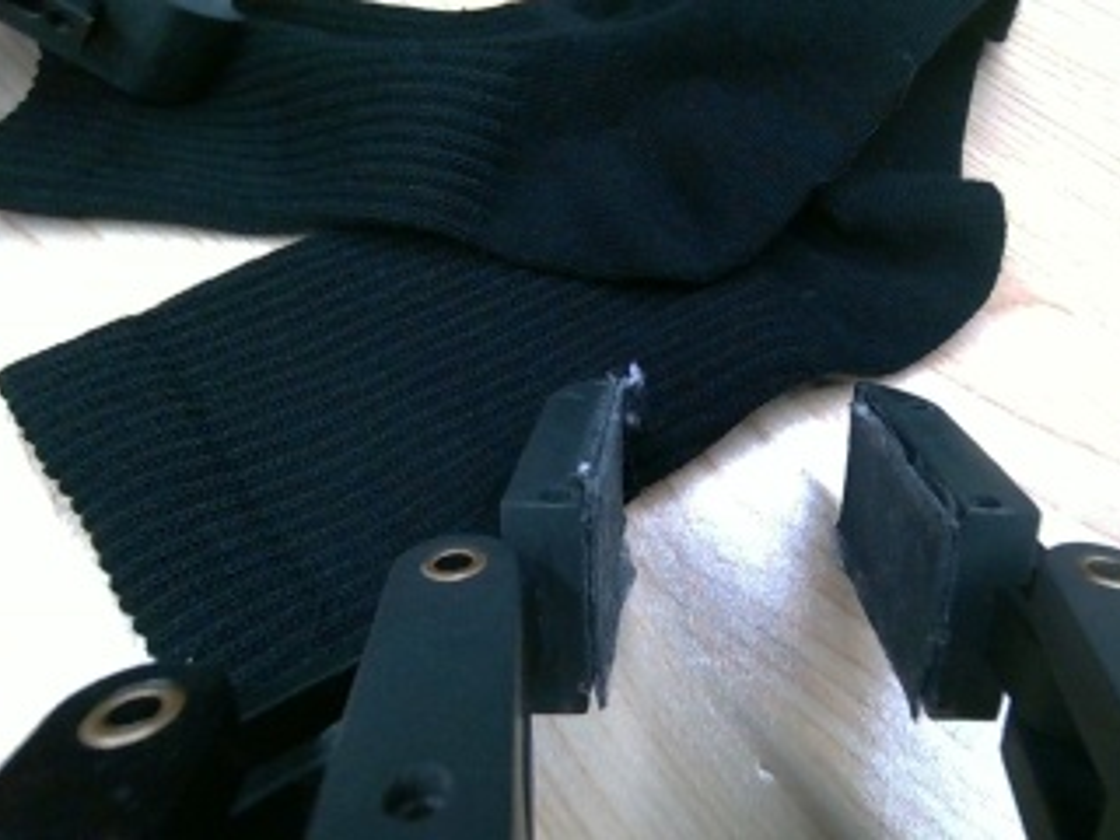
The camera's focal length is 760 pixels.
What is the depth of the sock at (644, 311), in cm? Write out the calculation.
Actual size: about 13.4 cm
Edges: (96, 548), (957, 177)
Size in the image = sqrt((957 - 96)^2 + (548 - 177)^2) = 938 px
Depth = focal length * actual size / size in the image = 760 * 13.4 / 938 = 10.9 cm
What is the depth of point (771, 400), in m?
0.10
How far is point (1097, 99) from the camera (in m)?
0.16
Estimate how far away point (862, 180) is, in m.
0.12
